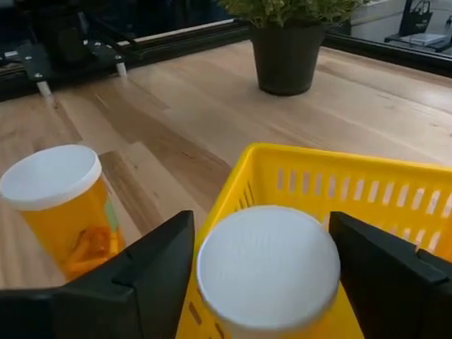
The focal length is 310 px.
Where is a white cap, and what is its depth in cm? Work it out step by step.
Pixel: (267, 268)
Endpoints: (197, 272), (340, 272)
Size in pixels = 340 - 197 = 143 px
Real size: about 4.3 cm
Depth = focal length * real size / size in pixels = 310 * 4.3 / 143 = 9.3 cm
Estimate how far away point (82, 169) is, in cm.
15.1
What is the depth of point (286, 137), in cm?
28.7
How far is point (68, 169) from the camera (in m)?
0.150
